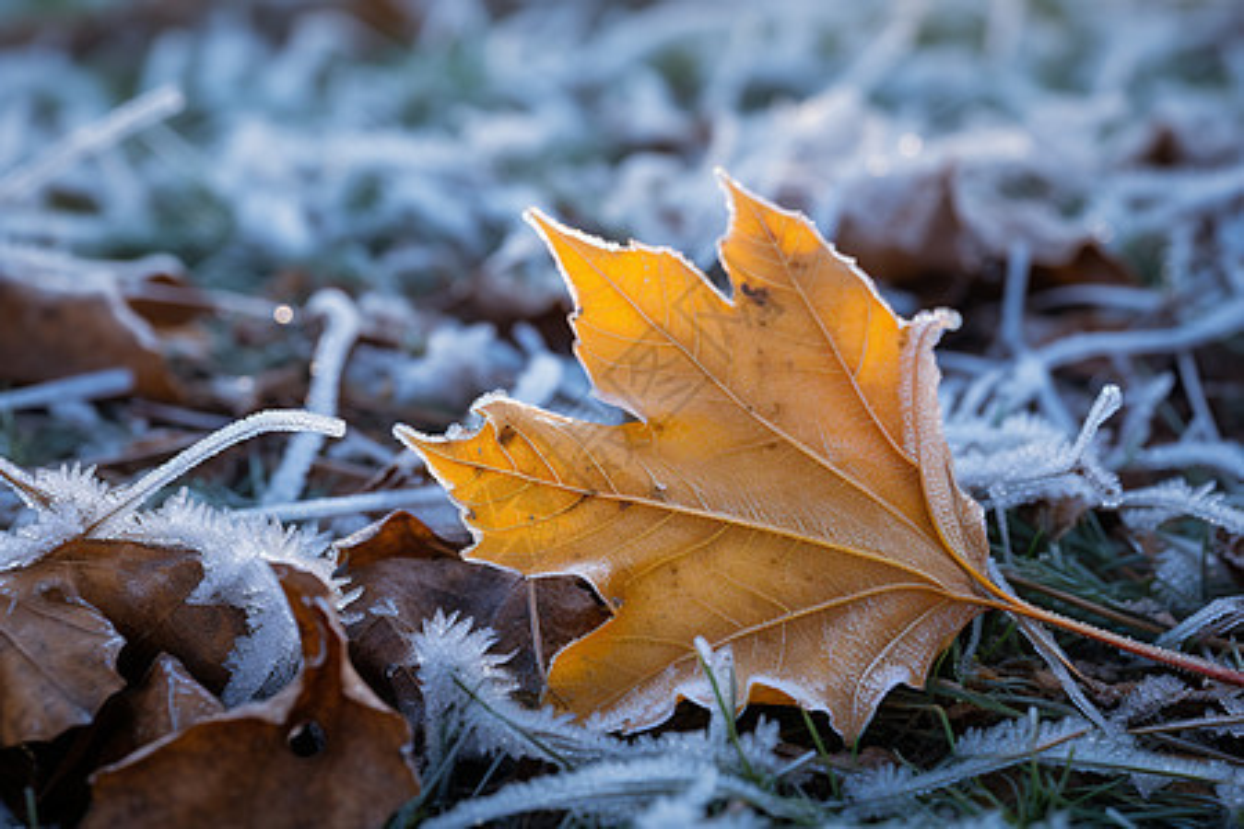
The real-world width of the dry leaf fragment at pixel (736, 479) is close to 8.4 cm.
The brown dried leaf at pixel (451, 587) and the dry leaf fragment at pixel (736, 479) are 4.8 cm apart.
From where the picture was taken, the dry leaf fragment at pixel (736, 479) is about 23.0 cm away.
